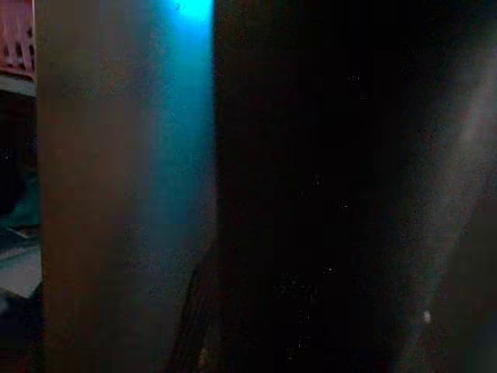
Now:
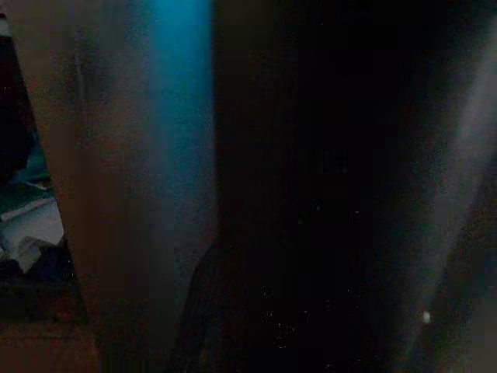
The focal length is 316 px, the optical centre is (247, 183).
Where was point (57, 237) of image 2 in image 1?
[32, 287]
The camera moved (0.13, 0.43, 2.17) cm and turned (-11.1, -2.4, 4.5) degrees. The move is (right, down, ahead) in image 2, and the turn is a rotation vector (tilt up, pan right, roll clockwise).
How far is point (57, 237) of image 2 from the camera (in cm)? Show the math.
Same point in image 1: (32, 287)
Lens distortion: small
Corrected for the turn = (32, 287) rotated by (11.1, 2.4, -4.5) degrees = (66, 235)
Disparity in x = 66 − 57 = 9 px, too small to triangulate
Depth by eye ≈ 58.8 cm
